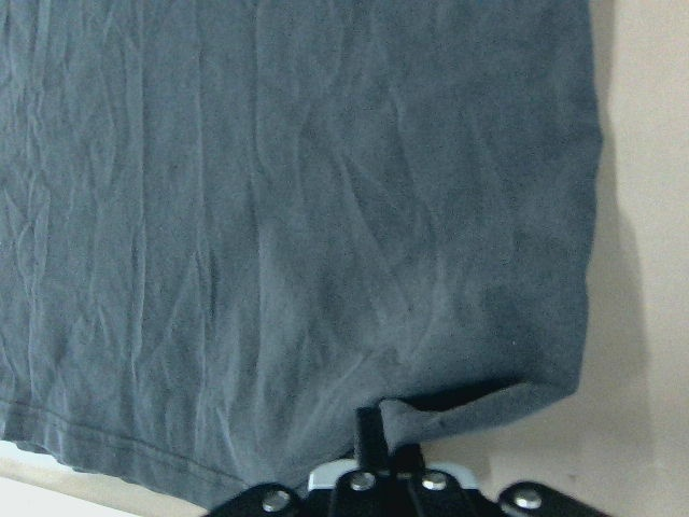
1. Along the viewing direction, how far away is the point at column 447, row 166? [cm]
18
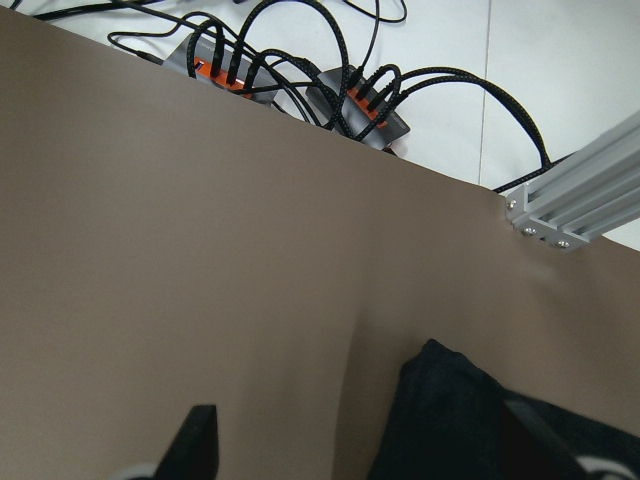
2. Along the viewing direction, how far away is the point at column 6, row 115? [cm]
29
